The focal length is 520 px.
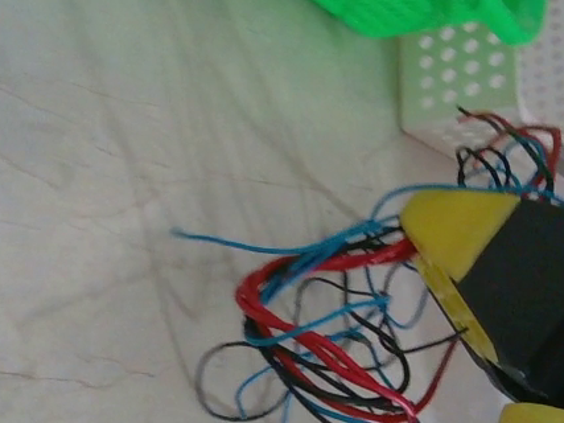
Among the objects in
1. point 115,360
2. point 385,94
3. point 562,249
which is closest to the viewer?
point 562,249

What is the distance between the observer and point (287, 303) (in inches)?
10.65

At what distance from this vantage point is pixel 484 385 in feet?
1.444

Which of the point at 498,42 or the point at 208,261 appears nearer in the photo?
the point at 208,261

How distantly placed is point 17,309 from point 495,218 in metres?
0.163

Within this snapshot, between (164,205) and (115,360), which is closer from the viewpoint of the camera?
(115,360)

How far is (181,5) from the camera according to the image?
0.790 ft

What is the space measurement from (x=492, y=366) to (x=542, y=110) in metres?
0.385

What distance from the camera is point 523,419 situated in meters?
0.087

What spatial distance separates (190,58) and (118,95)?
47 mm

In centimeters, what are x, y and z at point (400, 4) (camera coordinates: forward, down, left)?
(28.4, -10.9, -6.2)

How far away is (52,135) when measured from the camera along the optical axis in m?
0.186

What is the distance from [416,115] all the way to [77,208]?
0.838 ft

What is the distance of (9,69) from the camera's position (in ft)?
0.581

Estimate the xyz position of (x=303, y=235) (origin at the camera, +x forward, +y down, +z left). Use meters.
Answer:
(0.286, 0.014, -0.011)

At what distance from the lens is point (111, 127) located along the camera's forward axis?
0.673 ft

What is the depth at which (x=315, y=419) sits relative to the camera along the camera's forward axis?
0.275 metres

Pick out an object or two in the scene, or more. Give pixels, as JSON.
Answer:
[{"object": "cables", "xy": [326, 341]}]
